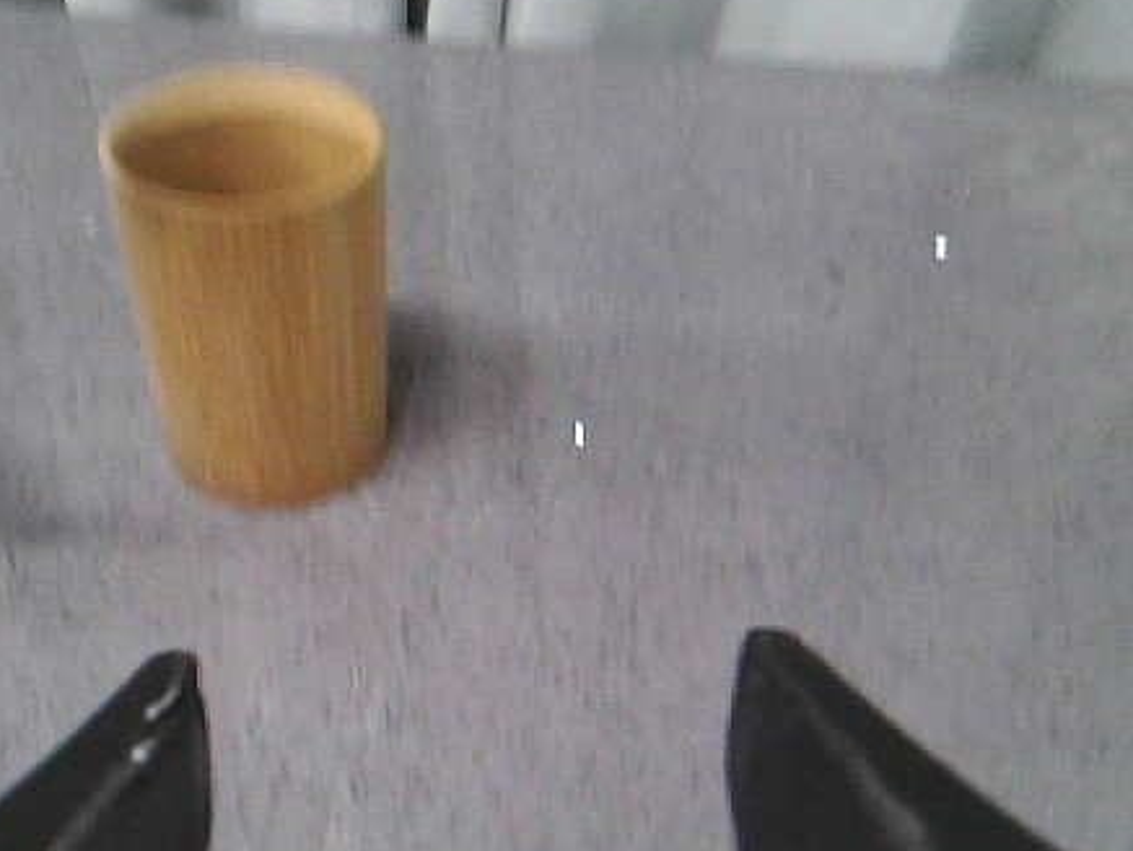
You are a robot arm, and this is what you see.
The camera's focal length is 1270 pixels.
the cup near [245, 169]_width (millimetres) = 76
